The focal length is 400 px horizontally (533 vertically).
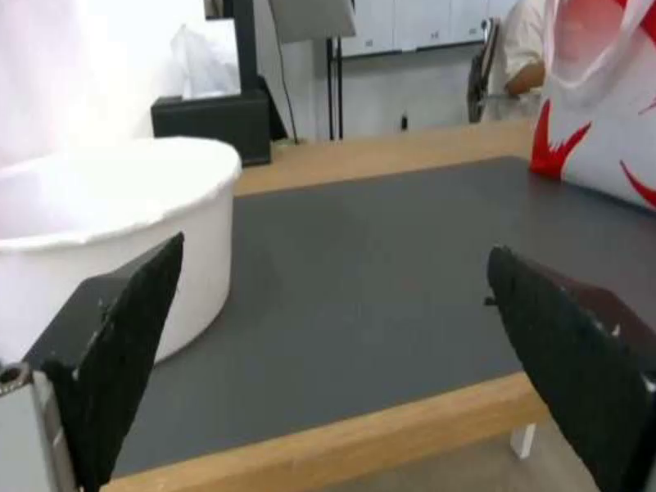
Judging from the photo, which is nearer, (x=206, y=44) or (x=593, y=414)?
(x=593, y=414)

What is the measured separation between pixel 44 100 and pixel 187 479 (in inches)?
28.53

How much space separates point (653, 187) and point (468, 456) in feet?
3.142

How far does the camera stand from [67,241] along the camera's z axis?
0.705 ft

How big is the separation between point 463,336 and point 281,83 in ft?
9.570

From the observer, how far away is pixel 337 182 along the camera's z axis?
61.7cm

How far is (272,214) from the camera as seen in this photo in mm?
515

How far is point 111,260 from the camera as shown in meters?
0.234

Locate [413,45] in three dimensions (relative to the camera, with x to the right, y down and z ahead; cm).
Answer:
(66.5, -117.2, 318.5)

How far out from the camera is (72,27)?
2.262 ft

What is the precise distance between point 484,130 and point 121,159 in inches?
29.16

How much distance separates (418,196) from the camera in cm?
55.3

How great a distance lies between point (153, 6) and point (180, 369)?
62.7 cm

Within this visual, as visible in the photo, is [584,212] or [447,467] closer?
[584,212]

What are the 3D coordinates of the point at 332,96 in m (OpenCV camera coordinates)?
(0.034, -0.890, 3.201)

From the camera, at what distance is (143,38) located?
726mm

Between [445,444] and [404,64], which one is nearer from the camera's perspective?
[445,444]

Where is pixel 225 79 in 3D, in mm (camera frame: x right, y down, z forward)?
(-187, -226, 720)

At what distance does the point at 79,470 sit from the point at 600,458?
0.347 feet

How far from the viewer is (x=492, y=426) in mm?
264

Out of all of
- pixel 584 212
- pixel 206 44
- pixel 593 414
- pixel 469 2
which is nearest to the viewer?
pixel 593 414

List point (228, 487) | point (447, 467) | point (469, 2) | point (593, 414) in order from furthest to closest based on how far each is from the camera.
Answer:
point (469, 2)
point (447, 467)
point (228, 487)
point (593, 414)

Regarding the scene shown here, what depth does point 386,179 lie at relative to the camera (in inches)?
24.46
